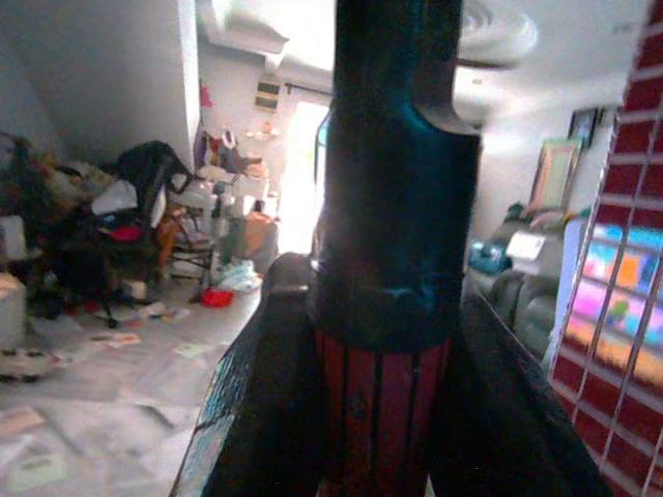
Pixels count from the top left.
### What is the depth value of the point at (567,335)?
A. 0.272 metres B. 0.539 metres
B

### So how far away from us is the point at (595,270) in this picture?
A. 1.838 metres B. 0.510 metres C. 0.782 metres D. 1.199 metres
B

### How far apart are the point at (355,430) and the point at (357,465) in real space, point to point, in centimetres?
0.5 centimetres

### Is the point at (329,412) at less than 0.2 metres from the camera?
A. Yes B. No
A

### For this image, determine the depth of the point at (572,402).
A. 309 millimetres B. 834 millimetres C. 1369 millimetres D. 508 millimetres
D

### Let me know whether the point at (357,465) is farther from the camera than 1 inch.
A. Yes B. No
A

